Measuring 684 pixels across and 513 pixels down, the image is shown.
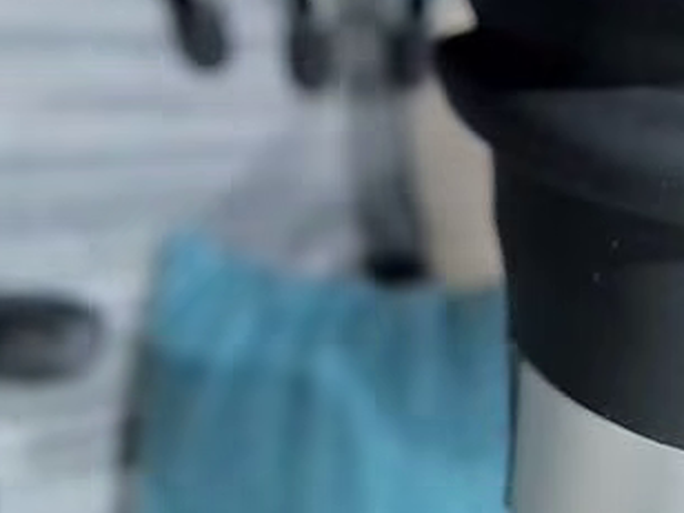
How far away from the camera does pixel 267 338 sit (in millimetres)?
504

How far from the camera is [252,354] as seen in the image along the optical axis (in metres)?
0.503

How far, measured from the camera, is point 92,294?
1.879 ft

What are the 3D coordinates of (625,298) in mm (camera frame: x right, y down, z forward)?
(34, 5, 81)

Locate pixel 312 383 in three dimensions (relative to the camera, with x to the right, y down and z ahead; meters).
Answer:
(-0.019, 0.081, 0.458)

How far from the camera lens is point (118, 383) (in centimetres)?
56.4

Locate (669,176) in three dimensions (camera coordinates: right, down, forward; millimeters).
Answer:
(32, -8, 65)

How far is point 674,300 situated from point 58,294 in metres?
0.556

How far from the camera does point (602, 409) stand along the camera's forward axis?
0.294 feet

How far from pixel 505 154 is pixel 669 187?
0.81 inches

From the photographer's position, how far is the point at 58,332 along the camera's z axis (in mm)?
563

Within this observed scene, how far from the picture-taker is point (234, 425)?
48.8 cm

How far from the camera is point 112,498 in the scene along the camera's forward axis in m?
0.553

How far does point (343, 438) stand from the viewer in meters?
0.431
